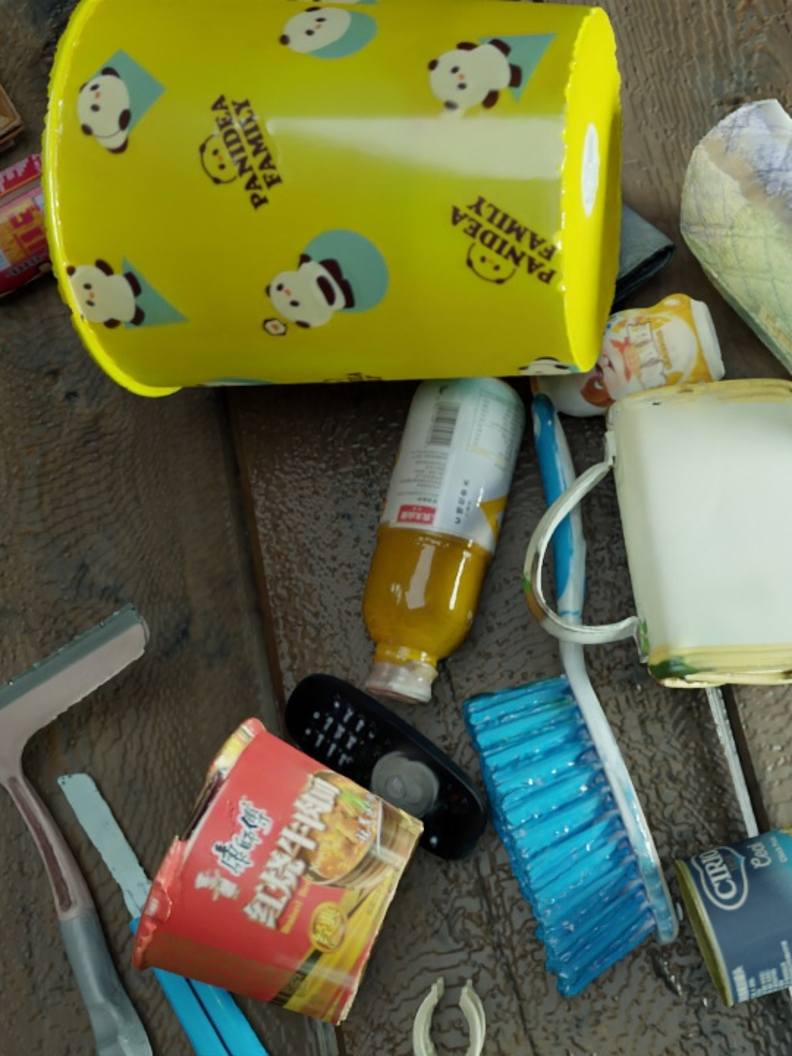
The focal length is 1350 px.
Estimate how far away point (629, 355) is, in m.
0.75
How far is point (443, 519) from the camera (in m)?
0.73
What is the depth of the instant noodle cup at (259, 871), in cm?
69.1
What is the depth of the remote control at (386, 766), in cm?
74.4
